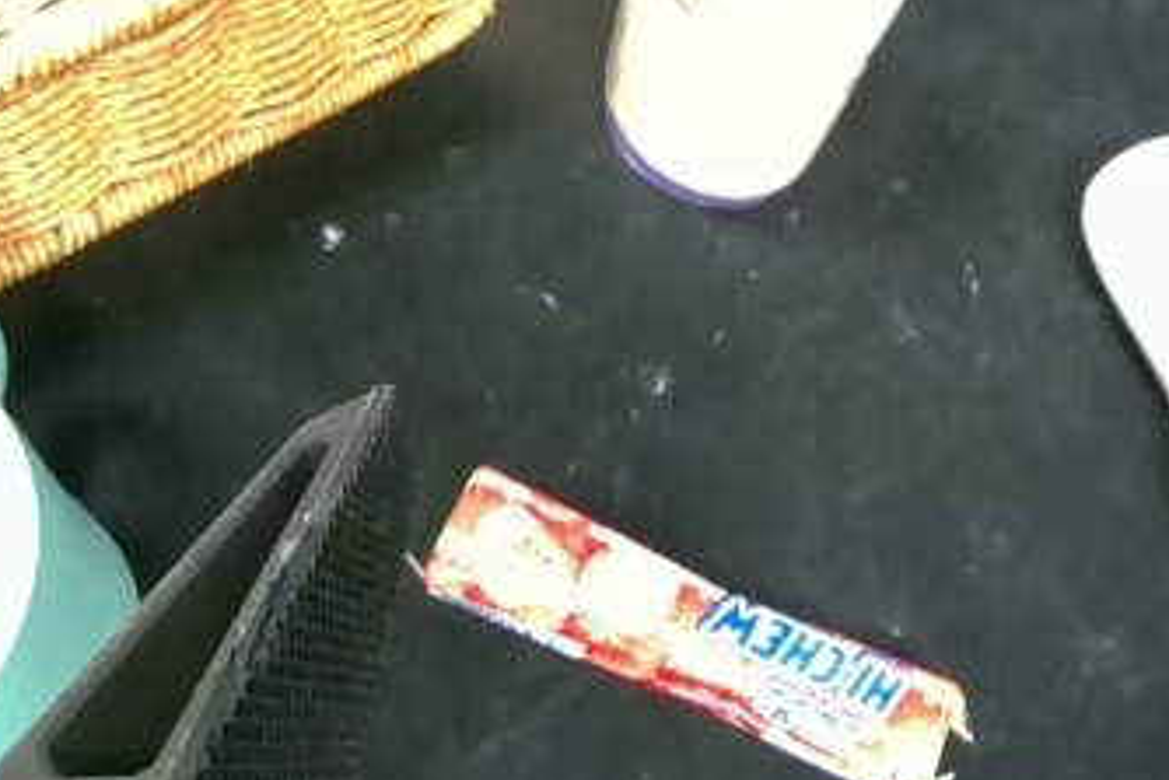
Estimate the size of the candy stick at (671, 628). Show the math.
Physical span ≈ 12.4 cm
Endpoints: (445, 525), (941, 753)
Span in the image = √((941 − 445)² + (753 − 525)²) = 546 px
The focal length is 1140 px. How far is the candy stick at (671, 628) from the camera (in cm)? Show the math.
Depth = focal length × physical span / span in the image = 1140 × 12.4 / 546 = 25.9 cm
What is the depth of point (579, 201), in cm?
30.5
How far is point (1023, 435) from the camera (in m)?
0.315
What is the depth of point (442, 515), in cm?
26.9
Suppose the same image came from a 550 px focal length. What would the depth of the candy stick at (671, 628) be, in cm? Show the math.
Depth = focal length × physical span / span in the image = 550 × 12.4 / 546 = 12.5 cm
